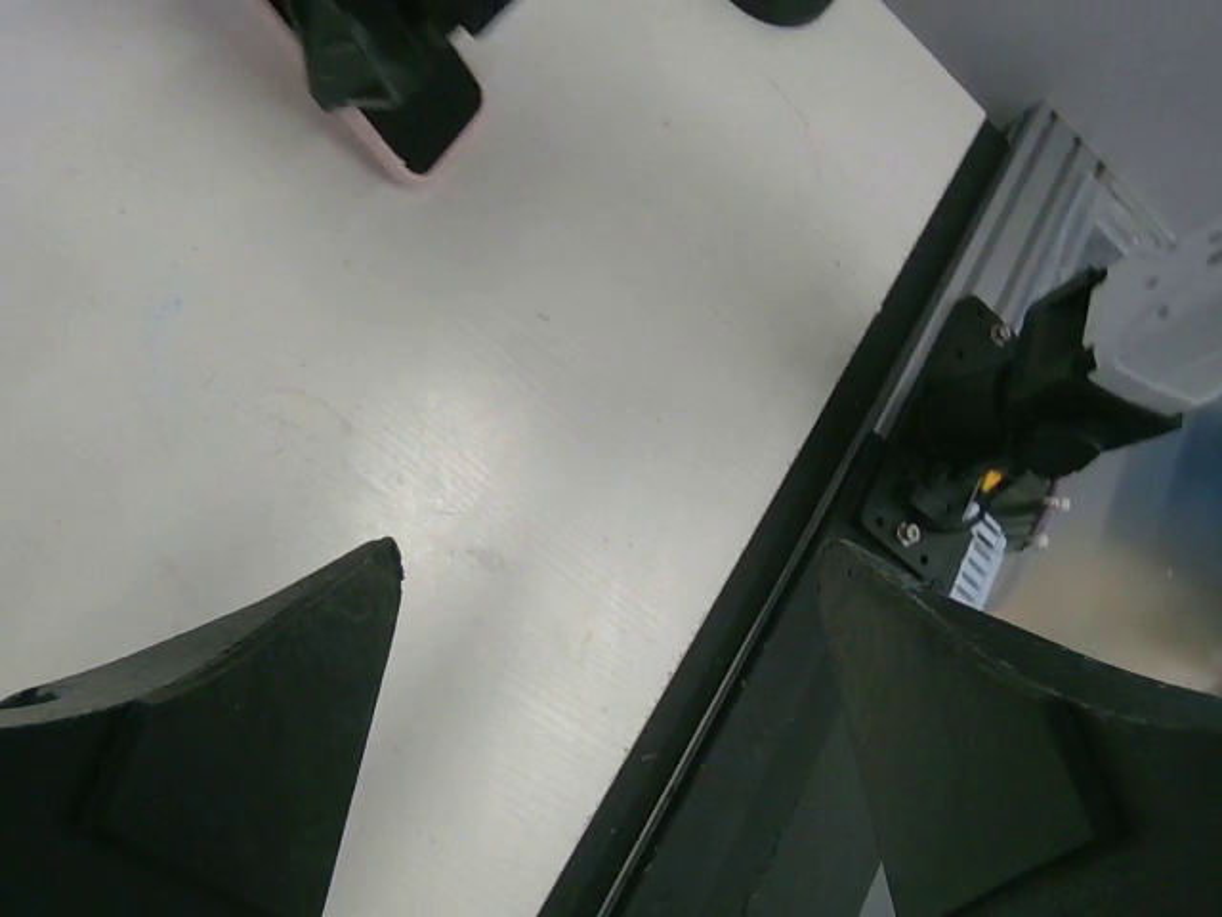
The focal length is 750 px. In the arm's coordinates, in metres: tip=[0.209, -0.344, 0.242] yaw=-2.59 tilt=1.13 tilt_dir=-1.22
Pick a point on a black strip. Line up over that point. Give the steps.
Black strip: pixel (596, 874)
Spot straight below the gripper: (426, 596)
Error right in the image ≈ 0.089 m
Error up in the image ≈ -0.134 m
Image right, in the arm's axes = (cos(yaw), sin(yaw)) = (cos(-2.59), sin(-2.59)) = (-0.852, -0.524)
Image up, in the arm's axes = (-sin(yaw), cos(yaw)) = (0.524, -0.852)
Move = error right × image right + error up × image up = 0.089 × (-0.852, -0.524) + (-0.134) × (0.524, -0.852) = (-0.146, 0.068) m
Target = tip + move = (0.209, -0.344) + (-0.146, 0.068) = (0.063, -0.276) m
Distance to move = √((-0.146)² + 0.068²) = 0.161 m
Lined up already (within 0.02 m)? 0.161 ≥ 0.02, so no
